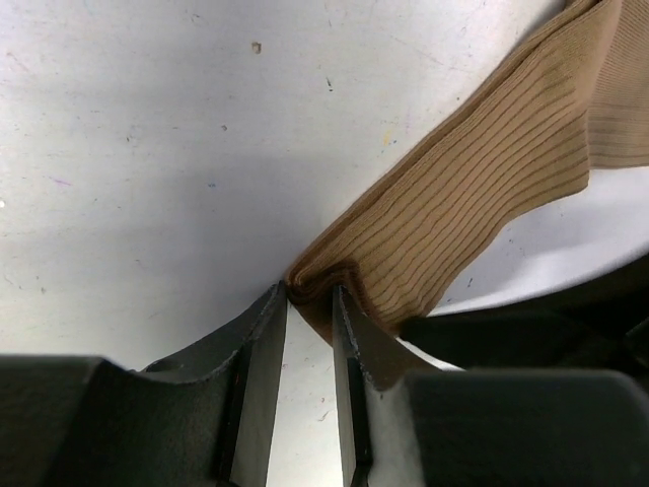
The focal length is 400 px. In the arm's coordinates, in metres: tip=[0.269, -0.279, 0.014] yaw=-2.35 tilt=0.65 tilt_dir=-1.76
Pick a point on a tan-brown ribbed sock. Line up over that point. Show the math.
Tan-brown ribbed sock: at (510, 154)
Going straight down, the gripper lands at: (302, 287)
Offset right in the picture ~ 0.104 m
Offset up in the picture ~ 0.037 m
Picture right, in the arm's axes = (cos(yaw), sin(yaw)) = (cos(-2.35), sin(-2.35)) = (-0.703, -0.711)
Picture up, in the arm's axes = (-sin(yaw), cos(yaw)) = (0.711, -0.703)
Move = offset right * picture right + offset up * picture up = 0.104 * (-0.703, -0.711) + 0.037 * (0.711, -0.703) = (-0.047, -0.100) m
Goal = tip + move = (0.269, -0.279) + (-0.047, -0.100) = (0.222, -0.379) m
Length of the move = sqrt((-0.047)**2 + (-0.100)**2) = 0.110 m
Lined up before moving (within 0.02 m)? 0.110 >= 0.02, so no
